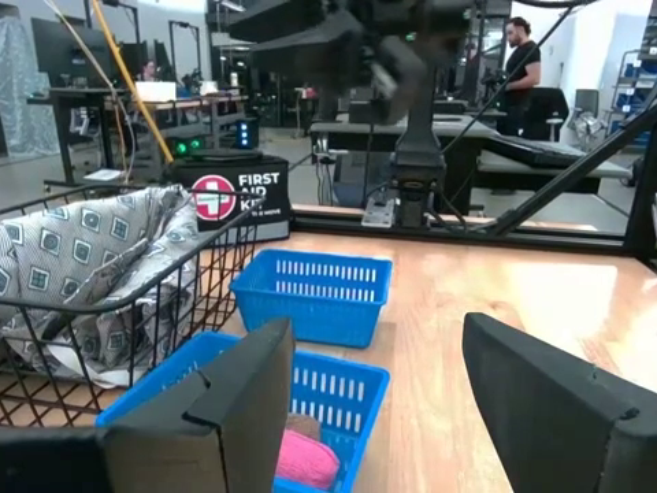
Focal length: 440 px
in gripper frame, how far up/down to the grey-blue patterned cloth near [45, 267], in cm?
down by 7.5
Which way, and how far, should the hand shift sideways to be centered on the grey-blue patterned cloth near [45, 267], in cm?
left by 24.2
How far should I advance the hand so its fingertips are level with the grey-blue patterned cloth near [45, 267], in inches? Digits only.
8.8
